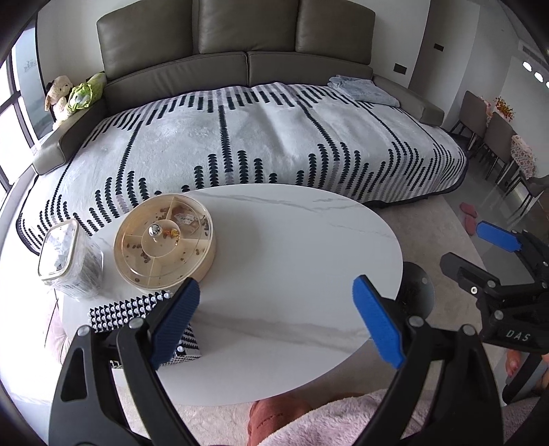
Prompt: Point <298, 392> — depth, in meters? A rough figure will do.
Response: 0.58

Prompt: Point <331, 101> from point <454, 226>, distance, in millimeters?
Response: 1194

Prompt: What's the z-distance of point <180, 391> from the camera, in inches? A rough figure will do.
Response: 11

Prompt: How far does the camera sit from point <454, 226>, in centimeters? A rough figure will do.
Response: 110

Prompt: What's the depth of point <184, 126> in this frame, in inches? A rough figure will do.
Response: 27

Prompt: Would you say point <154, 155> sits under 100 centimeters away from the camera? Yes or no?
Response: yes

